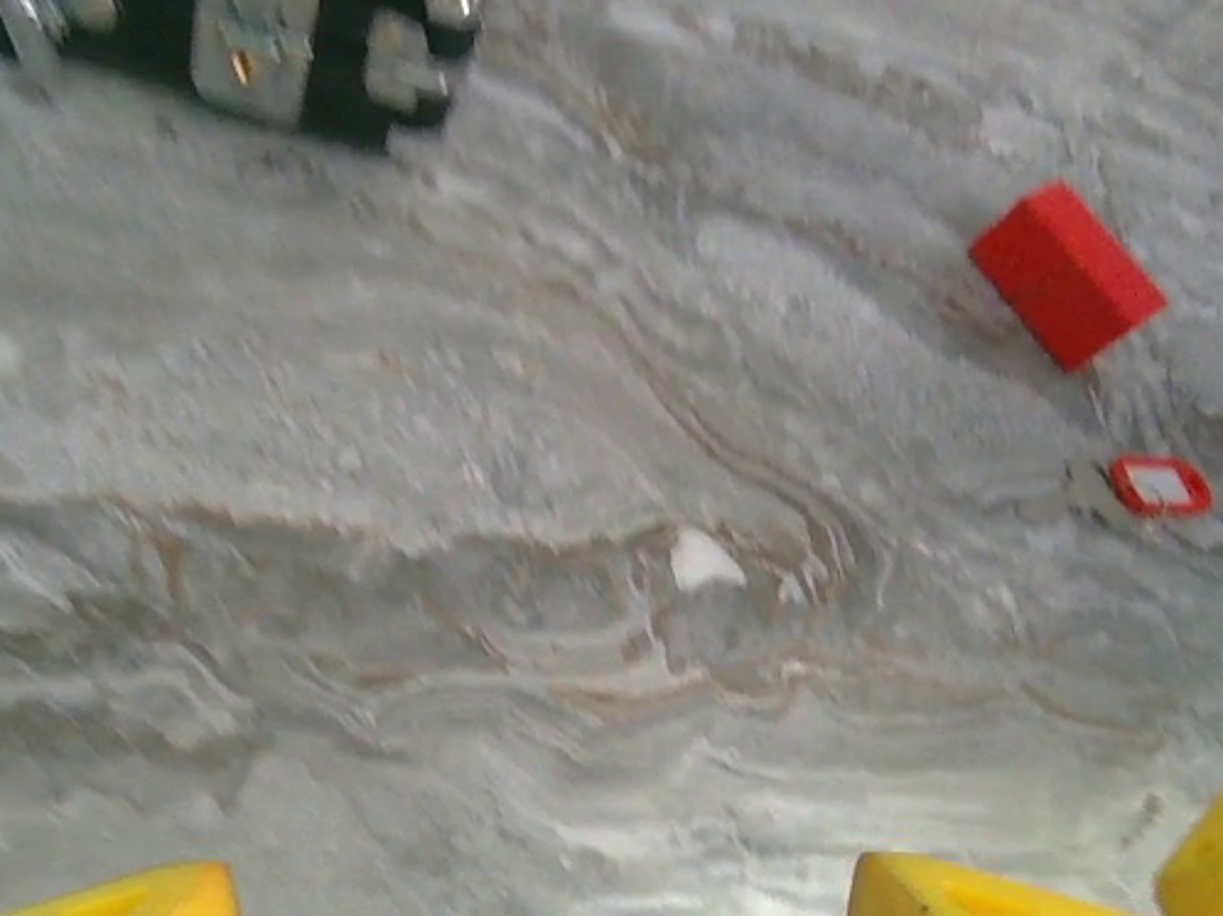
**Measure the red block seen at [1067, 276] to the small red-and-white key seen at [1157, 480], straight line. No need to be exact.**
Just about 8 cm.

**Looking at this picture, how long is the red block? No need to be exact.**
Roughly 6 cm at its longest.

